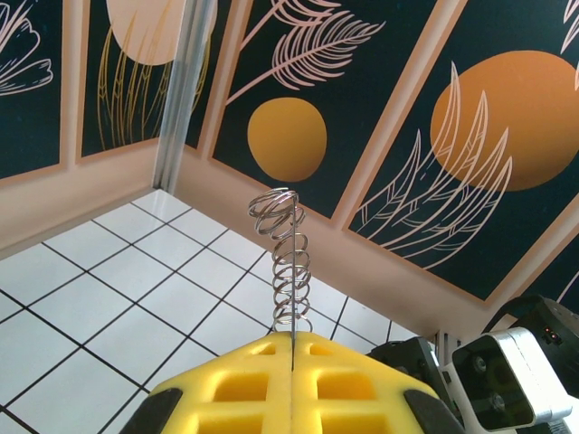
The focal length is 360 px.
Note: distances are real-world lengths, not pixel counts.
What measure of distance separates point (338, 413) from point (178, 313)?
0.56m

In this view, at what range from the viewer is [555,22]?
1.728 feet

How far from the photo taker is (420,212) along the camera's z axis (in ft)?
2.30

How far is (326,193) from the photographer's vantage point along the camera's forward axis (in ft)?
2.50

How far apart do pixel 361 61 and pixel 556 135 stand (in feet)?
1.13

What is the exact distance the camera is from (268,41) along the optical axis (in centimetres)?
68.9

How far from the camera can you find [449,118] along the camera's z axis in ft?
2.05

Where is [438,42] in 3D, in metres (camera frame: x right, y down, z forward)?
(0.250, -0.292, 0.589)

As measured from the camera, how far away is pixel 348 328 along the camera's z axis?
2.237 ft

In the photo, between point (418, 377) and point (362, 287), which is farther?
point (362, 287)

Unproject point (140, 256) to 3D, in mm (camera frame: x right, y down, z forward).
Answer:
(-267, 68, 646)

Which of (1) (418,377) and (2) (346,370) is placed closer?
(2) (346,370)

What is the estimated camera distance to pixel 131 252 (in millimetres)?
645

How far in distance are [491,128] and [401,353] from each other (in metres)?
0.52

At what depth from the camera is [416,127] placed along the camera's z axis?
0.65m

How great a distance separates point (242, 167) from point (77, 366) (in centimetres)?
50.2

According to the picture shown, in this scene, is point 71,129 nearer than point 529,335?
No
